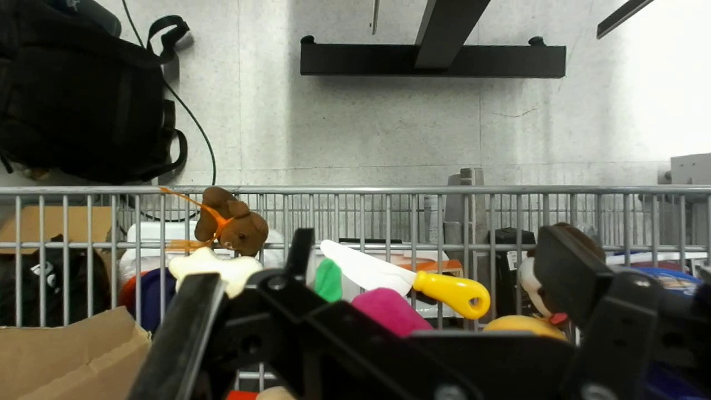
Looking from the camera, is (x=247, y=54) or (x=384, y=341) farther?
(x=247, y=54)

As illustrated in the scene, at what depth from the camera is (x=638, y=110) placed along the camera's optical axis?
3.310ft

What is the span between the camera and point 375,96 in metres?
1.04

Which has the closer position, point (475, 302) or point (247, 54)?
point (475, 302)

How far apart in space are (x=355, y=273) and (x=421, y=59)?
682 millimetres

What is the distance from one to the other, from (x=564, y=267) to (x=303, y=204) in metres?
0.87

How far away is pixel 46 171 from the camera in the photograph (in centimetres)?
83.7

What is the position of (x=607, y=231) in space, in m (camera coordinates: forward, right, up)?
(0.953, 0.592, -0.074)

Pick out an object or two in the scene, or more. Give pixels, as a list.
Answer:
- grey wire shelf [361,190]

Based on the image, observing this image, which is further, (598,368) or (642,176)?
(642,176)

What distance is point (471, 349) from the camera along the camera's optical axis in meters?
0.10

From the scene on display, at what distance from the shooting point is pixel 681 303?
119mm

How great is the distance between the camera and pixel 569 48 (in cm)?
101.9

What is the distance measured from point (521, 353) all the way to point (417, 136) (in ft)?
3.18

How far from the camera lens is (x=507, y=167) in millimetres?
1028

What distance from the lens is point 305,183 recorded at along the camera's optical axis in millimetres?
1039

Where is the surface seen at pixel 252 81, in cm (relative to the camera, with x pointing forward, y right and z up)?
(104.1, -26.1, 30.1)

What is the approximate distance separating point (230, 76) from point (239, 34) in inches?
4.33
